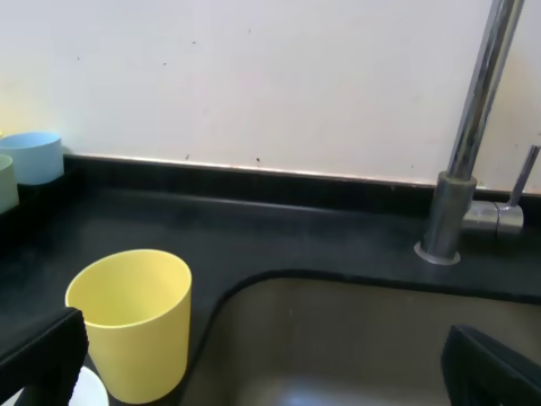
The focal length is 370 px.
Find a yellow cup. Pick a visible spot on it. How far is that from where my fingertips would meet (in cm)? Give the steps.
Where the fingertips would meet: at (265, 337), depth: about 9.7 cm
Yellow cup: at (129, 292), depth: about 26.9 cm
Ahead = object depth - fingertip depth = 26.9 - 9.7 = 17.2 cm
Right of the fingertips: about -9.9 cm
Down from the fingertips: about 2.8 cm
Total distance = sqrt(ahead^2 + right^2 + down^2) = sqrt(17.2^2 + (-9.9)^2 + 2.8^2) = 20.0 cm
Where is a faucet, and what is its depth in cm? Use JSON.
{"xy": [458, 213], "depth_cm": 37.0}
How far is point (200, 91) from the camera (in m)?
0.47
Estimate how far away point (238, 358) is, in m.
0.32
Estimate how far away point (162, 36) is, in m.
0.45
